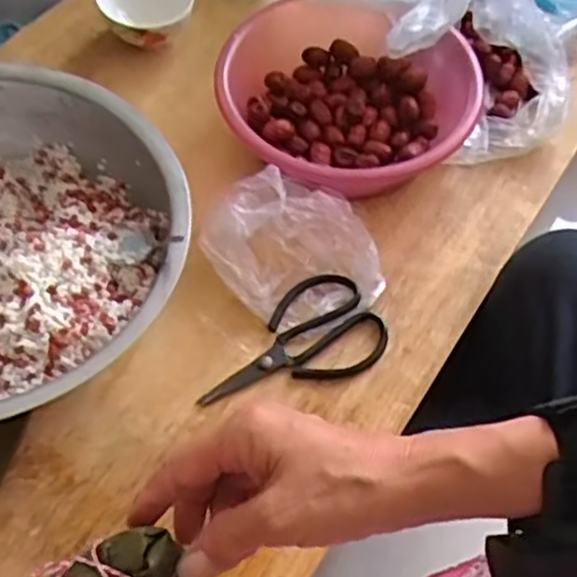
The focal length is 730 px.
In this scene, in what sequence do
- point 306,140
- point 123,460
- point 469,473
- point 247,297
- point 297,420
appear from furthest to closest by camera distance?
1. point 306,140
2. point 247,297
3. point 123,460
4. point 297,420
5. point 469,473

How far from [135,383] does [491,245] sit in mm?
330

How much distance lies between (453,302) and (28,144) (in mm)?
395

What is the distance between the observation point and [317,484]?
0.324 metres

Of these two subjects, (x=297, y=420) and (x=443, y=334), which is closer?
(x=297, y=420)

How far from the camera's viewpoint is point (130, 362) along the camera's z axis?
56.4 centimetres

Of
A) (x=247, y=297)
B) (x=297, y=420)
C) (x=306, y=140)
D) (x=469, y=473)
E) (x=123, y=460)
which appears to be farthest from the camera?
(x=306, y=140)

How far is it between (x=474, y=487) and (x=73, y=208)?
1.357 feet

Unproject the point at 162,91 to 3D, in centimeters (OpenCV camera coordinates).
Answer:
(-12.4, -19.4, 72.2)

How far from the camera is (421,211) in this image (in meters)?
0.666

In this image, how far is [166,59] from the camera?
2.431 ft

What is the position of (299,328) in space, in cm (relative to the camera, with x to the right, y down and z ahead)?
(0.9, 3.3, 58.8)

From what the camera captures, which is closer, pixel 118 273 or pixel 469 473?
pixel 469 473

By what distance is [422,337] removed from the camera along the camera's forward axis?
592mm

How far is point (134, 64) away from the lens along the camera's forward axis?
73.7cm

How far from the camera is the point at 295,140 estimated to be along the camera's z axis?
0.672 meters

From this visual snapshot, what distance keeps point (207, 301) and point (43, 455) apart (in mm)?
177

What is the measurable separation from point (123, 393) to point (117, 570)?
0.226 meters

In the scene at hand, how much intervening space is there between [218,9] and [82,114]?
24.5 centimetres

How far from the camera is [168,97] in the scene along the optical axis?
722mm

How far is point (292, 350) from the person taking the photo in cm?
57.9

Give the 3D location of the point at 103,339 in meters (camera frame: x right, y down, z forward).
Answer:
(-0.129, 0.036, 0.504)

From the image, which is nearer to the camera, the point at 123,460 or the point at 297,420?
the point at 297,420
